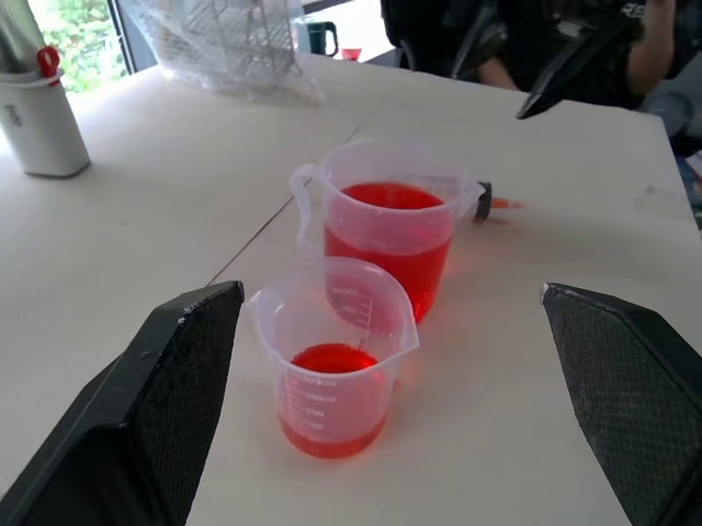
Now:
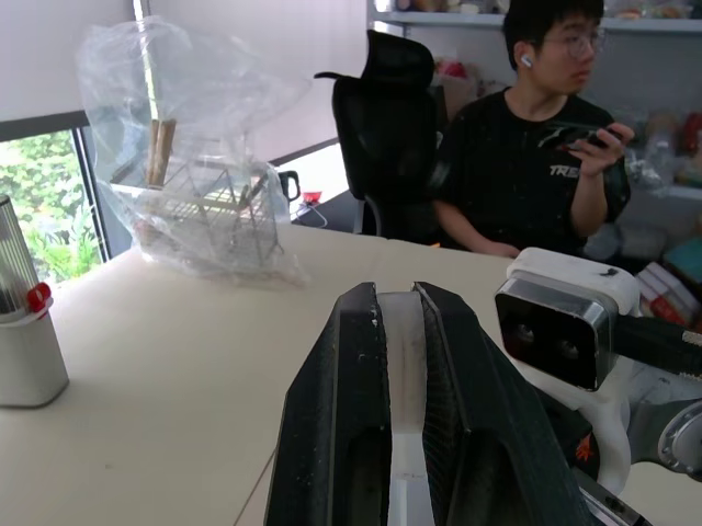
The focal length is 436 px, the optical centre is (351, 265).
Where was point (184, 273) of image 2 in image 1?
[202, 88]
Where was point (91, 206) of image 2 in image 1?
[119, 36]
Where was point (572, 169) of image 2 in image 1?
[638, 7]
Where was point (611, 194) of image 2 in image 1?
[681, 37]
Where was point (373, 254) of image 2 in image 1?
[395, 83]
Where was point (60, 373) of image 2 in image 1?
[81, 153]
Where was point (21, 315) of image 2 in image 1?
[33, 77]
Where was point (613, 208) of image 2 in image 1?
[680, 56]
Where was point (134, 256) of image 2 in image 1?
[155, 73]
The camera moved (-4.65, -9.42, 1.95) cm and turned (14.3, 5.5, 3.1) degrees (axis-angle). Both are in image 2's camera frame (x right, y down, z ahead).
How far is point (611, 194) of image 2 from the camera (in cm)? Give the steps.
Same point in image 1: (681, 37)
Lens distortion: small
Without the rotation = (681, 37) rotated by (-14.3, -5.5, -3.1) degrees = (586, 157)
Shift in y = 157 - 194 = -37 px
Pixels from centre = 157 - 265 = -108 px
Depth = (focal length * move down - pixels from centre * move ahead) / shift = (436 * (-9.42) - (-108) * 1.95) / (-37) = (-4107.12 - (-210.6)) / (-37) = -3896.52 / (-37) = 105.3 cm
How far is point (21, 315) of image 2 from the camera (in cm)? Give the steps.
Same point in image 1: (33, 77)
Lens distortion: small
Without the rotation = (33, 77) rotated by (-14.3, -5.5, -3.1) degrees = (-17, 205)
Shift in y = 205 - 315 = -110 px
Pixels from centre = 205 - 265 = -60 px
Depth = (focal length * move down - pixels from centre * move ahead) / shift = (436 * (-9.42) - (-60) * 1.95) / (-110) = (-4107.12 - (-117)) / (-110) = -3990.12 / (-110) = 36.3 cm
